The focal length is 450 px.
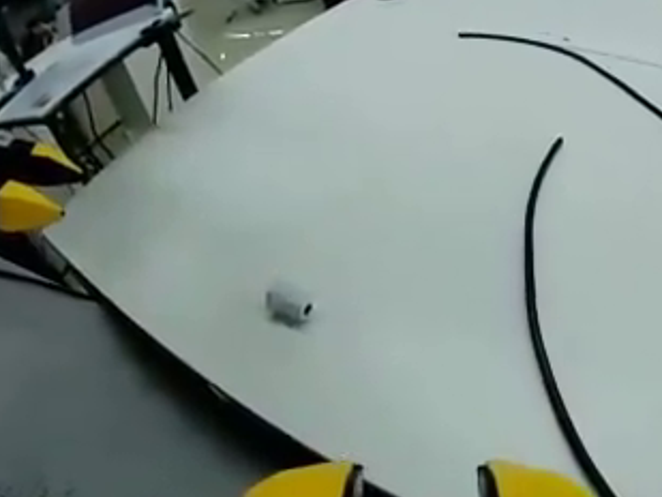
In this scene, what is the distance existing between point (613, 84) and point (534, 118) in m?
0.133

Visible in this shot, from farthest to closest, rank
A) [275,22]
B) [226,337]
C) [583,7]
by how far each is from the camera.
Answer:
1. [275,22]
2. [583,7]
3. [226,337]

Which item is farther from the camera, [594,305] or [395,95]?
[395,95]

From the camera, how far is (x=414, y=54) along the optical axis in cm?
58.2

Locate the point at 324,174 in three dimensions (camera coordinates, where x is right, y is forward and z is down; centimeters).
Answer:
(-0.7, 42.8, -7.0)

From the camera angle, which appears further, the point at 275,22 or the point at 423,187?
the point at 275,22

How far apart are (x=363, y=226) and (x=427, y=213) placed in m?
0.052

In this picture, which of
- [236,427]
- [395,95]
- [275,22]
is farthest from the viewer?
[275,22]

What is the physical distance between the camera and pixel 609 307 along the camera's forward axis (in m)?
0.245

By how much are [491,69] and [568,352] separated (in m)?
0.392

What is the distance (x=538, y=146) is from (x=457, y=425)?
26.9 centimetres

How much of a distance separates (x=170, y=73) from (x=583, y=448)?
93.3cm

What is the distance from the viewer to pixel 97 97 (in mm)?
2464

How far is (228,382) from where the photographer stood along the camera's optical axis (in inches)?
11.59

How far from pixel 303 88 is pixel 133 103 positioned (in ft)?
6.855

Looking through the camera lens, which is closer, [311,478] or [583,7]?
[311,478]

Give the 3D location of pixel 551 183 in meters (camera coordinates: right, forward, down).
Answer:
(0.178, 0.337, -0.056)

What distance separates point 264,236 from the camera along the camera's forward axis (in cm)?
38.9

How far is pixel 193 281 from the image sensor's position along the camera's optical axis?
37.6 centimetres

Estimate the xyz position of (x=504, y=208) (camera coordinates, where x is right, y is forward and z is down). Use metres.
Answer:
(0.133, 0.331, -0.032)

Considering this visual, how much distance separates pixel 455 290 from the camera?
29.2 centimetres

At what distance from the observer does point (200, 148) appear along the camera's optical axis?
1.803ft

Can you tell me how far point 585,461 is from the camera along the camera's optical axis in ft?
0.607
